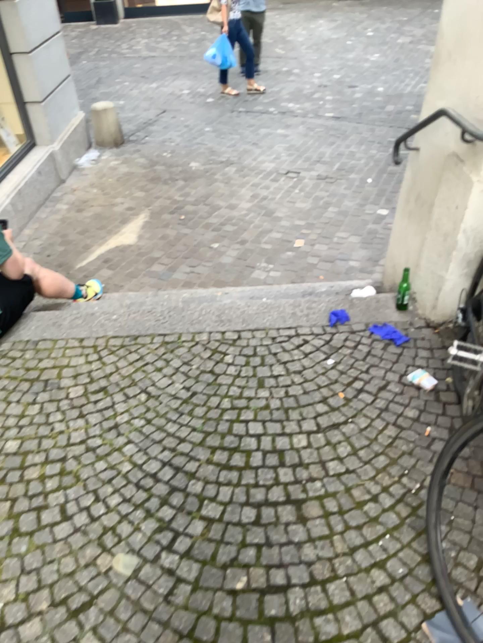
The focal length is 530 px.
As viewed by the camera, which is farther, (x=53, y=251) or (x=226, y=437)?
(x=53, y=251)

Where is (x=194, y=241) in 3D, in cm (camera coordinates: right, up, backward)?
(-36, 57, -413)

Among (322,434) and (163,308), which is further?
(163,308)

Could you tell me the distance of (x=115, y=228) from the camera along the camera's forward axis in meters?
4.34

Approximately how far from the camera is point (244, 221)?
440cm

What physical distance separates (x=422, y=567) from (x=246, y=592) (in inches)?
19.8

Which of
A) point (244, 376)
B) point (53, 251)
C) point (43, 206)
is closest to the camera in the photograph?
point (244, 376)

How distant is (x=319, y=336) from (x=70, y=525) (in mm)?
1307

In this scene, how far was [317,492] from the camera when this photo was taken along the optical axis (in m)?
1.73

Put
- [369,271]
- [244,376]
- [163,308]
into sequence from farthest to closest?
1. [369,271]
2. [163,308]
3. [244,376]

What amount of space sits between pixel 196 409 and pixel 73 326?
0.86 metres

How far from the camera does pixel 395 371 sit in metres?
2.19

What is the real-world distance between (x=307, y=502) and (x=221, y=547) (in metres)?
0.31

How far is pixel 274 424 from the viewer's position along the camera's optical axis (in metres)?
2.00

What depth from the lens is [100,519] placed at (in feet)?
5.48

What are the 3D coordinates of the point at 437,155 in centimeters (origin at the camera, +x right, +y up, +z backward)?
(86, 69, -231)

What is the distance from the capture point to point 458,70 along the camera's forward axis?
220 cm

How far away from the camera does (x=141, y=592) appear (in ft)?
4.81

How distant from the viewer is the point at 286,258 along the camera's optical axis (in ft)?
12.7

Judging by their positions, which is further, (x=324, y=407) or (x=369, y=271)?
(x=369, y=271)

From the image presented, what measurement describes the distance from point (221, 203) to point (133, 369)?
107 inches

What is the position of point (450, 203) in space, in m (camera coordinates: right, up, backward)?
(0.87, 0.46, -2.19)

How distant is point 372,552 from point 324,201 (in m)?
3.57
